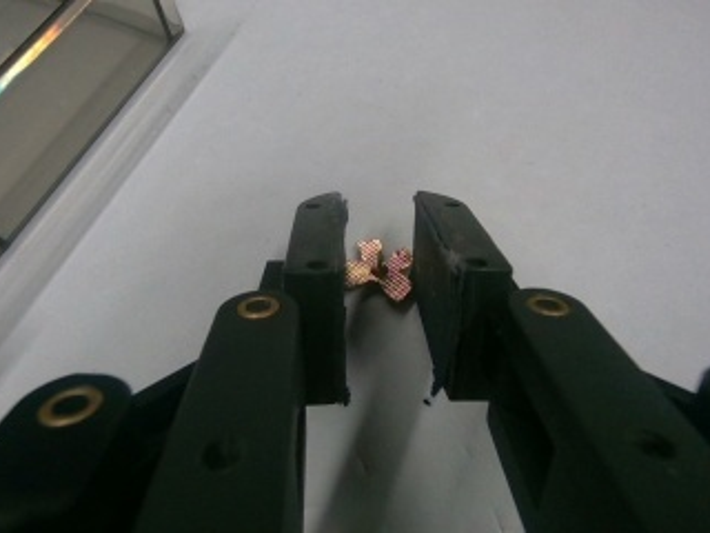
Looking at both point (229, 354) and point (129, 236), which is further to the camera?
point (129, 236)

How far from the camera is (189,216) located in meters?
0.117

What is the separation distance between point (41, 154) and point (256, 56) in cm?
6.4

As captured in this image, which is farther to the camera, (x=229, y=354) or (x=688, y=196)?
(x=688, y=196)

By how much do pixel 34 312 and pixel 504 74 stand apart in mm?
135

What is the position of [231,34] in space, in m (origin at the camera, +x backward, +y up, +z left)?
(-0.143, 0.070, 0.037)

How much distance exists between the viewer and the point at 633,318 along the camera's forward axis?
106mm

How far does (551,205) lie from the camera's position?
118 millimetres

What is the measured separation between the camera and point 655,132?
127mm

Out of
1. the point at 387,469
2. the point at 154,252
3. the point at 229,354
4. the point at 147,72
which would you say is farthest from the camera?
the point at 147,72

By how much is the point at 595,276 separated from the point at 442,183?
0.138ft

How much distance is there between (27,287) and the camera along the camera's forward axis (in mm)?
110

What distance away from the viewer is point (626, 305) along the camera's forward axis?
0.351ft

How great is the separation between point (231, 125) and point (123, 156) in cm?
2.9

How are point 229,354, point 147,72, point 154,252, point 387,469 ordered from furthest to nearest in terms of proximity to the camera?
point 147,72
point 154,252
point 387,469
point 229,354

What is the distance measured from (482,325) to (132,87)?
0.375 feet

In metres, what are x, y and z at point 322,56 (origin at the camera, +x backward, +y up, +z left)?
(-0.139, 0.061, 0.009)

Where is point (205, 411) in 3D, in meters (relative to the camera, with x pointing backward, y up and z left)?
(-0.057, -0.017, 0.018)

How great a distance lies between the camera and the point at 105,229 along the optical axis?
0.116m

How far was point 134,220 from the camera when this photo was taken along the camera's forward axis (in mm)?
117

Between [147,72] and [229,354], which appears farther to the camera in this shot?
[147,72]

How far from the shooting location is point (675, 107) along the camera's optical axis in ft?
0.429

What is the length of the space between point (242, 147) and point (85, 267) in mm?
48
